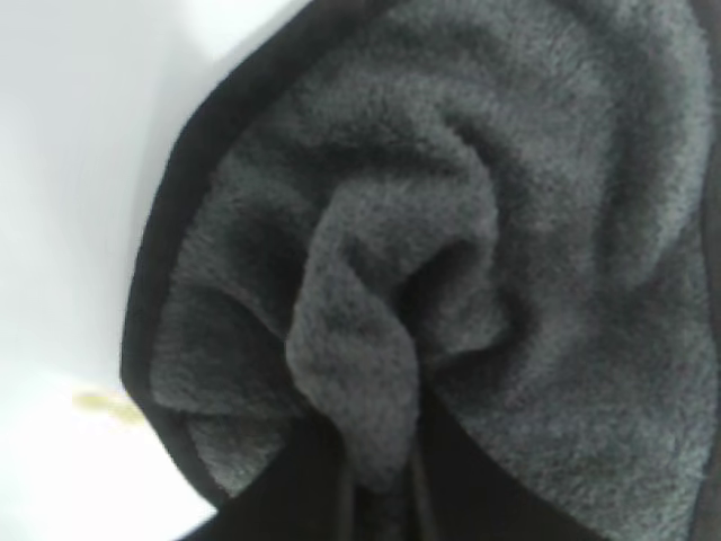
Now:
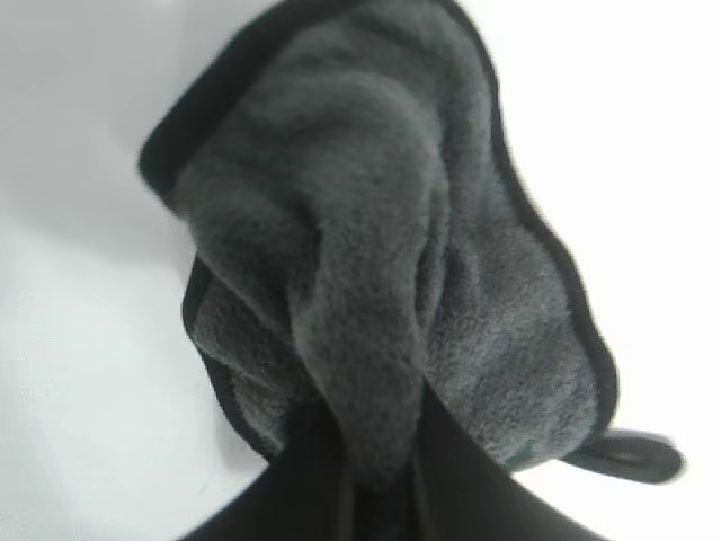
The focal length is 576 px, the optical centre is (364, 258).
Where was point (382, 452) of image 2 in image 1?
moved
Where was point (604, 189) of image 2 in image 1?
out of view
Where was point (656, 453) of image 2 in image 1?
out of view
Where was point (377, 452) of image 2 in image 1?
moved
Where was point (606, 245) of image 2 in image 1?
out of view
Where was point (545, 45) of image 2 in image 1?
out of view
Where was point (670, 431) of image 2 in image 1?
out of view
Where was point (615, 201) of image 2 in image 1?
out of view
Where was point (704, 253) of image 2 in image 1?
out of view
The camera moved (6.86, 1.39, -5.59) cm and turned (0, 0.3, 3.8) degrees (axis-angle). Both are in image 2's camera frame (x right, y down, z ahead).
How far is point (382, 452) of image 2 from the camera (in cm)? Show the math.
Match in image 1: it moved, so can't triangulate
Estimated depth: about 8.4 cm
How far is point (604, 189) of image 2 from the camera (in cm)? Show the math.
Match in image 1: out of view, so can't triangulate
Estimated depth: about 17.7 cm
